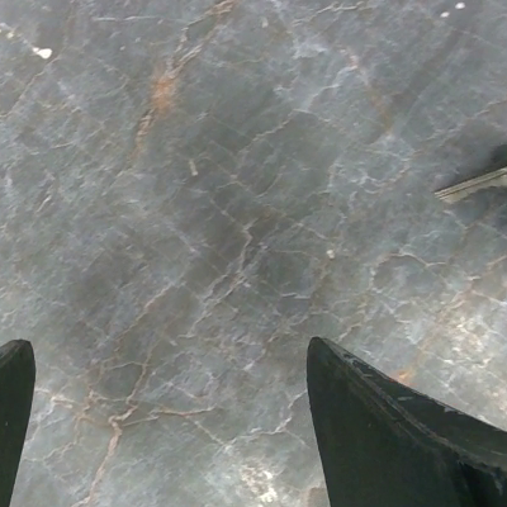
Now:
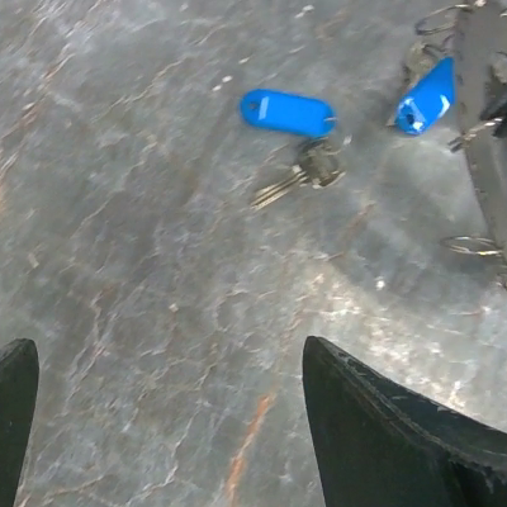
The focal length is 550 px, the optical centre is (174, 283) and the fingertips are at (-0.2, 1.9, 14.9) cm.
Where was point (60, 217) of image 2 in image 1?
[232, 127]
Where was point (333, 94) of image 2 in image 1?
out of view
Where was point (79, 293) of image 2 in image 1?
[233, 214]
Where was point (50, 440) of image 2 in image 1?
[168, 358]
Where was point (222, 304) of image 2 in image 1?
[383, 263]
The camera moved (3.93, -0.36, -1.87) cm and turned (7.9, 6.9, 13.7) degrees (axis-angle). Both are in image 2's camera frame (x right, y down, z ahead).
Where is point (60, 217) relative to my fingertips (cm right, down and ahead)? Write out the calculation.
Same point in image 1: (232, 127)
Lens distortion: small
Corrected for the turn = (232, 127) rotated by (-7.9, -6.9, -13.7) degrees = (137, 205)
Disparity in x = 137 - 60 = 77 px
Pixels from centre = 137 - 174 = -37 px
Depth = (focal length * move right - pixels from centre * move ahead) / disparity = (550 * 3.93 - (-37) * (-1.87)) / 77 = (2161.5 - 69.19) / 77 = 2092.31 / 77 = 27.2 cm
Right of the camera = (x - centre x) * depth / focal length = (60 - 174) * 27.2 / 550 = -5.6 cm
Down from the camera = (y - centre y) * depth / focal length = (217 - 283) * 27.2 / 550 = -3.3 cm
From the fingertips = (right, down, depth) - fingertips = (-5.6, -3.3, 27.2) - (-0.2, 1.9, 14.9) = (-5.4, -5.2, 12.3) cm
Between the fingers? no
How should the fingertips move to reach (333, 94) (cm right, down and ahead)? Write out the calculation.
Same point in image 1: out of view, so can't triangulate
Estimated depth: about 28.8 cm
Right of the camera = (x - centre x) * depth / focal length = (333 - 174) * 28.8 / 550 = 8.3 cm
Down from the camera = (y - centre y) * depth / focal length = (94 - 283) * 28.8 / 550 = -9.9 cm
From the fingertips = (right, down, depth) - fingertips = (8.3, -9.9, 28.8) - (-0.2, 1.9, 14.9) = (8.5, -11.8, 13.9) cm
Between the fingers? no
